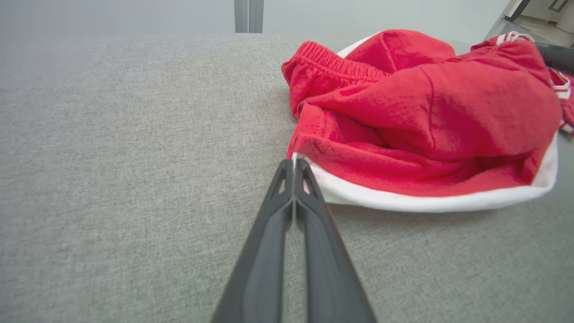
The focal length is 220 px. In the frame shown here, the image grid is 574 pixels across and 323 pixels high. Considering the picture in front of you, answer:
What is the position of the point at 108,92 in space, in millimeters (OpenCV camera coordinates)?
(-150, -51, 180)

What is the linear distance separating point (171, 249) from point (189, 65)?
0.608 ft

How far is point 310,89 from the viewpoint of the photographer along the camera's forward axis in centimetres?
16.4

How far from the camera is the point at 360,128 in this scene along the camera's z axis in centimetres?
14.4

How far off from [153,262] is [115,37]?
0.945 feet

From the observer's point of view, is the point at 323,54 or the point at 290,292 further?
the point at 323,54

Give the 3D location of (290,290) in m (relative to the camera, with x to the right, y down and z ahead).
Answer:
(0.002, 0.066, 0.104)

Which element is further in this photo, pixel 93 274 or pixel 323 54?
pixel 323 54

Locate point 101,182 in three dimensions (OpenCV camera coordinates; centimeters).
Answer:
(-11.1, 1.7, 12.8)

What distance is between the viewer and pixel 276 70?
23.9 centimetres

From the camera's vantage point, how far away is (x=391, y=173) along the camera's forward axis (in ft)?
0.422

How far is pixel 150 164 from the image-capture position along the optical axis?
0.459 feet

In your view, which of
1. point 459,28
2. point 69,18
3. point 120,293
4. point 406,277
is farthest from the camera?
point 459,28

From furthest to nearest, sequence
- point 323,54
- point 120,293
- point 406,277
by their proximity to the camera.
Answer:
point 323,54 > point 406,277 > point 120,293

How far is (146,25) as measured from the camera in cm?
52.3

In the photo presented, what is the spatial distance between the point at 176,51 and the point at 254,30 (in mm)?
439

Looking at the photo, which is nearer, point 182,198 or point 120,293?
point 120,293

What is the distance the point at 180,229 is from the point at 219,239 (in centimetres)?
2.2

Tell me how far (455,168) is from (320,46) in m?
0.124

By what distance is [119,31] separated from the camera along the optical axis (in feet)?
1.677

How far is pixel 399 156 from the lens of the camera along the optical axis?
0.133m

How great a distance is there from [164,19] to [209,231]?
0.608m

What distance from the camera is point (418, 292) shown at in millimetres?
118
